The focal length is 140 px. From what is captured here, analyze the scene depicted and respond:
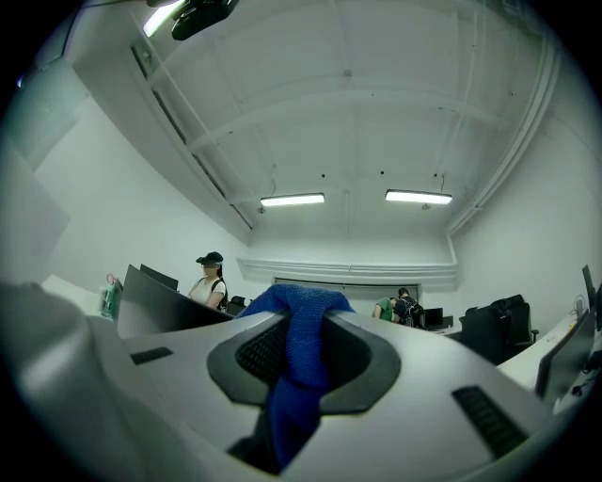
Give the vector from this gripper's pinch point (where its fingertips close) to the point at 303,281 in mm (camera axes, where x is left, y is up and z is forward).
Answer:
(22, -967, 3291)

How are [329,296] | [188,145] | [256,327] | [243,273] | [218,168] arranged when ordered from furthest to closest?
[243,273] > [218,168] > [188,145] > [329,296] > [256,327]

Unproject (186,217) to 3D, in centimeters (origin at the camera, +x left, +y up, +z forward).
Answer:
(206.3, 39.2, 206.1)

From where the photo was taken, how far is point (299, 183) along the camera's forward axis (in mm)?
2692

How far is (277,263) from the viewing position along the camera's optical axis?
3200mm

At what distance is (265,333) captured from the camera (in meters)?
0.070

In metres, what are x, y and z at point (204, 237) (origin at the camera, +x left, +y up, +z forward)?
(1.947, 0.050, 2.441)

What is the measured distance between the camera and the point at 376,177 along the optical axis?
2312mm

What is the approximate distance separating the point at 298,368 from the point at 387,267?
3006 millimetres

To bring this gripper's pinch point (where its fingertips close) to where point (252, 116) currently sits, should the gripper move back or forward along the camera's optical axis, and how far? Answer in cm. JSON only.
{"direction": "forward", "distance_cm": 146.2}

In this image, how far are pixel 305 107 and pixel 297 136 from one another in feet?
1.666

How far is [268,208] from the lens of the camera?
3424mm

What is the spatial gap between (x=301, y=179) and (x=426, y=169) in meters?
2.313

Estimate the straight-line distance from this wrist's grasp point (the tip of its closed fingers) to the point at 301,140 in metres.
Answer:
2.490

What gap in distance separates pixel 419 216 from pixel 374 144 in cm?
194.3

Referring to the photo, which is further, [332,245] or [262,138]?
[332,245]

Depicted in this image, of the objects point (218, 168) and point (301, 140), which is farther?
point (218, 168)

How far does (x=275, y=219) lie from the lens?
12.341 feet

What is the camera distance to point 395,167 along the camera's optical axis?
2049mm

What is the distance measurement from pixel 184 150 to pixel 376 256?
435.2 centimetres

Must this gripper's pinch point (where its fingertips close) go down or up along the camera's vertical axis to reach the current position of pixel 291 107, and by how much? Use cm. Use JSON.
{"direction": "up", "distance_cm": 177.5}

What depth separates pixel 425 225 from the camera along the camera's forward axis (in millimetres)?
2707

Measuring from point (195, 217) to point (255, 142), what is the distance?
5.671 ft

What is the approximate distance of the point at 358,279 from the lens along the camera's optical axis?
288.8cm

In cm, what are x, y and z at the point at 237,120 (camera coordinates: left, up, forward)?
(99.0, 176.3, 162.1)

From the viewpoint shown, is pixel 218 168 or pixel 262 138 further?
pixel 218 168

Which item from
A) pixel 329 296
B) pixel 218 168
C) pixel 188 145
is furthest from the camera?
pixel 218 168
